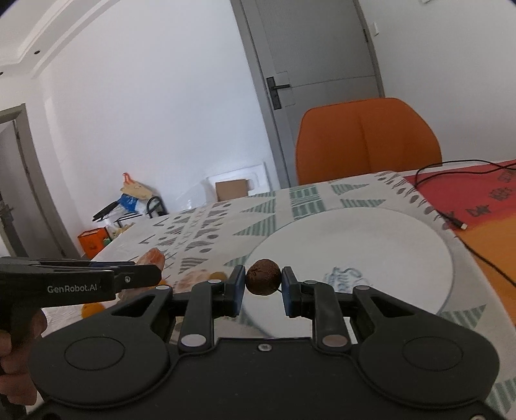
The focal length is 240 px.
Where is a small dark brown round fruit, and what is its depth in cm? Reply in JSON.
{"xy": [264, 276], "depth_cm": 12.5}
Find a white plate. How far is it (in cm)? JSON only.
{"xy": [389, 251], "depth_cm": 24.1}
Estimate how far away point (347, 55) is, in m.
1.34
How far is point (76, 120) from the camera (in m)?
1.68
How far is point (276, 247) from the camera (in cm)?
28.4
